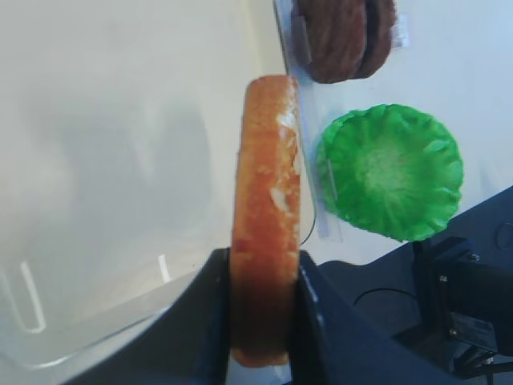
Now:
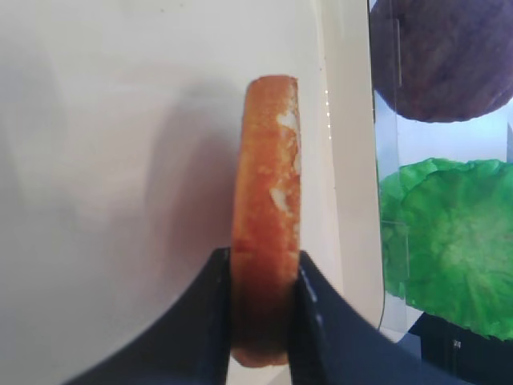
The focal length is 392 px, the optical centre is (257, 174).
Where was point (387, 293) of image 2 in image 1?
[325, 211]
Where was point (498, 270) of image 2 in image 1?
[400, 188]
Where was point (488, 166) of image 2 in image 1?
[379, 109]
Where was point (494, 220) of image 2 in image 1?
[390, 150]
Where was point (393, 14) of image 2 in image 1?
[300, 12]
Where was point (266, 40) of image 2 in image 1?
[202, 42]
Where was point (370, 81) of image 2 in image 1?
[282, 59]
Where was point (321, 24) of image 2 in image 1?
[248, 27]
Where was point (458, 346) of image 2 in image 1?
[442, 282]
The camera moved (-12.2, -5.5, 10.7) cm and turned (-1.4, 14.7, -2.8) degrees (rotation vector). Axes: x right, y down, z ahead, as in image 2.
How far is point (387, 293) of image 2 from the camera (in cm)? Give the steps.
Same point in image 1: (325, 211)
Lens distortion: small
With the camera's turn undone = (325, 211) rotated by (1.4, -14.7, 2.8) degrees = (222, 202)
Disparity in x = 222 - 387 = -165 px
Pixels from centre = 222 - 257 = -35 px
Depth = (focal length * move right - pixels from centre * move ahead) / disparity = (392 * (-12.2) - (-35) * 10.7) / (-165) = (-4782.4 - (-374.5)) / (-165) = -4407.9 / (-165) = 26.7 cm
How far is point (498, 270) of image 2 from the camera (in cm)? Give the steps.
Same point in image 1: (400, 188)
Lens distortion: small
With the camera's turn undone = (400, 188) rotated by (1.4, -14.7, 2.8) degrees = (293, 182)
Disparity in x = 293 - 498 = -205 px
Pixels from centre = 293 - 257 = 36 px
Depth = (focal length * move right - pixels from centre * move ahead) / disparity = (392 * (-12.2) - 36 * 10.7) / (-205) = (-4782.4 - 385.2) / (-205) = -5167.6 / (-205) = 25.2 cm
